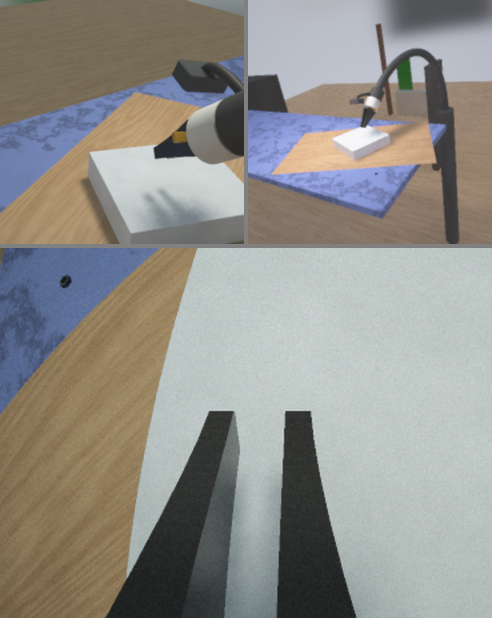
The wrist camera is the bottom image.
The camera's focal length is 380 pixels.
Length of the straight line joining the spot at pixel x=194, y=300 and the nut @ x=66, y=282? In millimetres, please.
Roughly 167 millimetres in a straight line.
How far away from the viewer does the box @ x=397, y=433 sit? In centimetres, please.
14.0 centimetres from the camera.
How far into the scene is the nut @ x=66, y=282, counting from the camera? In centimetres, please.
Its depth is about 27.5 centimetres.
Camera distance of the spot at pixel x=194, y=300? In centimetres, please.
About 18.0 centimetres.
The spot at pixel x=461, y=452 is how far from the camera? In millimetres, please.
Somewhere near 130 millimetres.
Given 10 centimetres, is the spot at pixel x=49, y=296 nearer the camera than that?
nope
